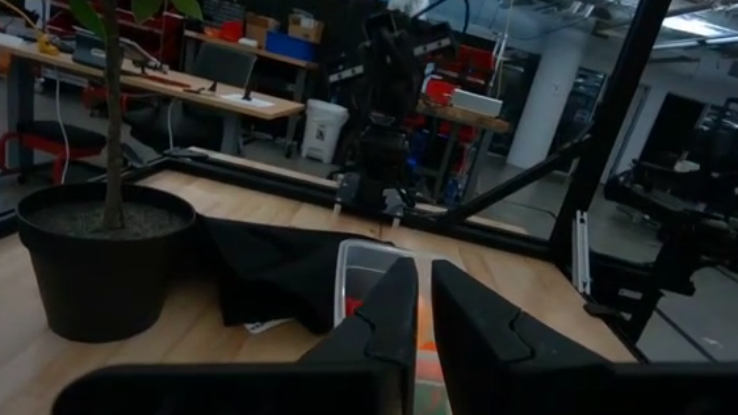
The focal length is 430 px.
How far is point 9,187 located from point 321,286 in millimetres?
2691

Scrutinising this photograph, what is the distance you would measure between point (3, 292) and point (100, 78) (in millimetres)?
2159

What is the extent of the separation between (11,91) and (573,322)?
291.5cm

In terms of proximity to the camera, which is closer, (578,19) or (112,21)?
(112,21)

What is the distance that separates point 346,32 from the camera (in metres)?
3.61

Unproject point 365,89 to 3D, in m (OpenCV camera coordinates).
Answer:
(-0.004, -0.171, 0.620)

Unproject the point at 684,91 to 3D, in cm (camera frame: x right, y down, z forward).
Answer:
(347.3, -127.7, 448.5)

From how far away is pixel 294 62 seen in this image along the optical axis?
11.224 feet

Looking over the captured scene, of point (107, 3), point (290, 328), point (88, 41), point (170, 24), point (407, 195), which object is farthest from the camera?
point (170, 24)

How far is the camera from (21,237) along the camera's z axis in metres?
0.31

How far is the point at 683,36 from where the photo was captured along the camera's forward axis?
452.7 cm

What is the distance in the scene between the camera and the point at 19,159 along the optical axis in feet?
7.91

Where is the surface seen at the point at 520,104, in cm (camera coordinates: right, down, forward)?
(176.9, -120.0, 487.7)

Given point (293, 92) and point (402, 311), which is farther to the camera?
point (293, 92)

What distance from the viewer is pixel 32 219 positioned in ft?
1.07

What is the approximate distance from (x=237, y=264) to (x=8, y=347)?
0.566 ft

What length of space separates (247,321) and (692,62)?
568.5cm

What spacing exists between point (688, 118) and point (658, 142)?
391 millimetres

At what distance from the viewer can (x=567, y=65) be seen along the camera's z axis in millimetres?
4687

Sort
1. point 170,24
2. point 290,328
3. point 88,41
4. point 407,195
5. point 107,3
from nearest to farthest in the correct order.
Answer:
1. point 107,3
2. point 290,328
3. point 407,195
4. point 88,41
5. point 170,24

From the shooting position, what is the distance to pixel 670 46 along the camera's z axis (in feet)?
14.69

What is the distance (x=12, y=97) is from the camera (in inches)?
92.40

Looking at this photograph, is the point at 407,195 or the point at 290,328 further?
the point at 407,195
